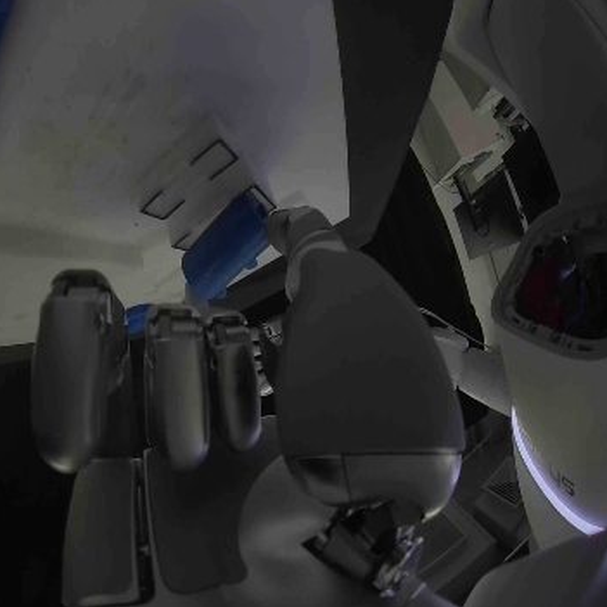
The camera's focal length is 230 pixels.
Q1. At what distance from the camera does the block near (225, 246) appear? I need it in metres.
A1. 0.128

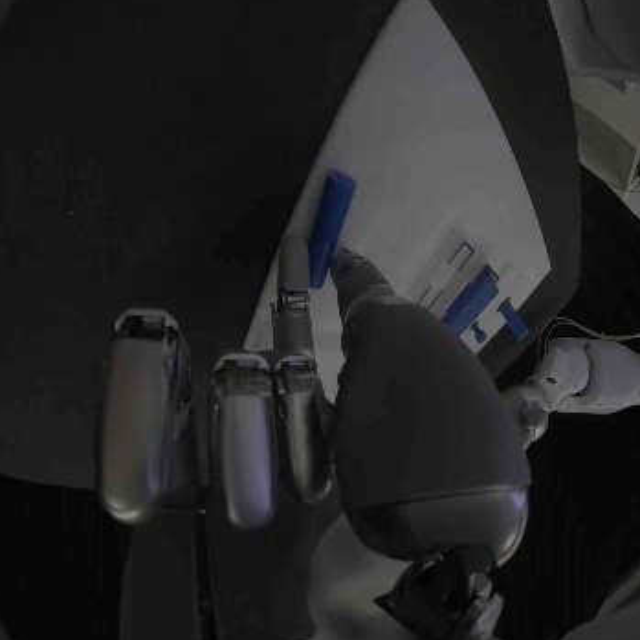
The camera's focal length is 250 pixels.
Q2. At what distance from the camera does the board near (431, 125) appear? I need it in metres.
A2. 0.110

